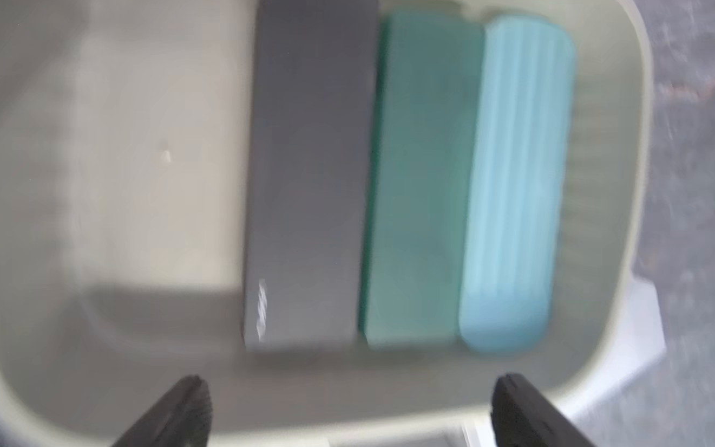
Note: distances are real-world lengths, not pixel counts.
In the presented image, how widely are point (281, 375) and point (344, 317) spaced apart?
0.048m

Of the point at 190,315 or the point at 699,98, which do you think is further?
the point at 699,98

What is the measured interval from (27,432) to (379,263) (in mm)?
181

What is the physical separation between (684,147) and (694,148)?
0.014 metres

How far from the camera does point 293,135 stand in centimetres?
20.1

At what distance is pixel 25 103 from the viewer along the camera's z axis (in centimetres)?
16.3

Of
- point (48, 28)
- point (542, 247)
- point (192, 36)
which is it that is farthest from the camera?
point (542, 247)

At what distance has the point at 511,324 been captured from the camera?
0.900 ft

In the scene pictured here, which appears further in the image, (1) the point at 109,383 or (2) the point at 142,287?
(2) the point at 142,287

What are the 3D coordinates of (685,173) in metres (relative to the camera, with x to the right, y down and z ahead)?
(0.318, -0.047, 0.364)

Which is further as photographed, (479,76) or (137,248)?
(479,76)

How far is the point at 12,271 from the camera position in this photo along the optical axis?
0.531 ft

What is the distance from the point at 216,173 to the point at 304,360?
0.122 metres

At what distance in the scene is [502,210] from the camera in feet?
0.866

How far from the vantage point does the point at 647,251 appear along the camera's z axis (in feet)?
1.183

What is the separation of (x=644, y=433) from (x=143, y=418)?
485 mm

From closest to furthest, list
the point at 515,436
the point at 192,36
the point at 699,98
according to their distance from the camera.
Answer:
the point at 515,436 → the point at 192,36 → the point at 699,98

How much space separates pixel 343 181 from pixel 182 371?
0.445ft

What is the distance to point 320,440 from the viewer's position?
0.651ft

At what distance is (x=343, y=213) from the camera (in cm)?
21.9

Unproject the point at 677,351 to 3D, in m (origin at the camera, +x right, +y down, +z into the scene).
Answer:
(0.326, 0.120, 0.398)

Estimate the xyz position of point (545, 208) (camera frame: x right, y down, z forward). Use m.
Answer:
(0.138, -0.012, 0.274)

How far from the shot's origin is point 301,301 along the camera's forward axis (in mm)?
218
